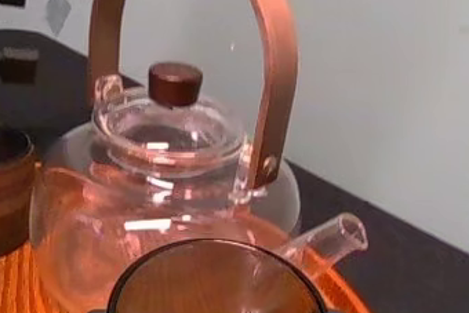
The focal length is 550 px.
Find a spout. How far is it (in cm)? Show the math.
Pixel: (340, 236)
Edge pixels: (314, 227), (334, 264)
Size in the image = √((334 − 314)² + (264 − 227)²) = 42 px
Physical size ≈ 1.7 cm
Depth = focal length × physical size / size in the image = 550 × 1.7 / 42 = 22.3 cm
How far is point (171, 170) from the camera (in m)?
0.250
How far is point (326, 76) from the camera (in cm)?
45.1
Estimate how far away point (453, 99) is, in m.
0.375
